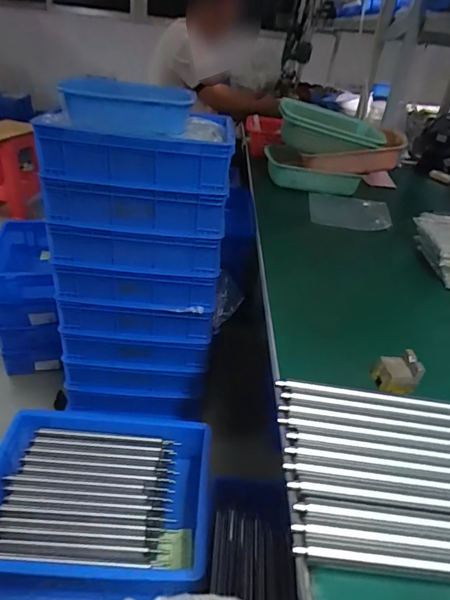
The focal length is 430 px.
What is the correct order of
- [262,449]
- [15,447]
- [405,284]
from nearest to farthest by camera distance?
[15,447]
[405,284]
[262,449]

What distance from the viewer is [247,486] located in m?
1.086

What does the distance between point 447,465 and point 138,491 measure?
1.777 ft

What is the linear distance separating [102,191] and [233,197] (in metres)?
0.618

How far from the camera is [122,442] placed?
33.73 inches

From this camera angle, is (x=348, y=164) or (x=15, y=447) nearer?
(x=15, y=447)

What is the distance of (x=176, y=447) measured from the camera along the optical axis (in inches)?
35.18

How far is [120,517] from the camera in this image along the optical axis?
2.451 feet

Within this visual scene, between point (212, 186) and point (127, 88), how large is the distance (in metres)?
0.254

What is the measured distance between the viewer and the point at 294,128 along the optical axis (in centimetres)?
112.9

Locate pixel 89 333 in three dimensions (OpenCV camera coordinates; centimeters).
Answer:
(-35.3, 8.7, 111.0)

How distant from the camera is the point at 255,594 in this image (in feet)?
3.080

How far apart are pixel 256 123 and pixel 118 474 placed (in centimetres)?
104.5

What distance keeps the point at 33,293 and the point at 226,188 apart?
2.487 ft

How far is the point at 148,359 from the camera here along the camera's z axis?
1.151 m

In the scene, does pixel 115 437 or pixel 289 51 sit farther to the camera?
pixel 289 51

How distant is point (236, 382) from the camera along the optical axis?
72.72 inches

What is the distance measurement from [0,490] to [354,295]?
2.760ft

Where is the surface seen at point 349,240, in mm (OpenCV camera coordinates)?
(304, -145, 1036)

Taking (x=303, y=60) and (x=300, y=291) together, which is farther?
(x=303, y=60)

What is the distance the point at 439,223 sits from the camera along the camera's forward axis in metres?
0.938

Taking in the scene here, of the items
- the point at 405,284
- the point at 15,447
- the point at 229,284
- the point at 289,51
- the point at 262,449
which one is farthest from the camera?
the point at 289,51

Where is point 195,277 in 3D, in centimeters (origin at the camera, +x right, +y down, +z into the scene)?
(-7.2, -5.3, 102.0)
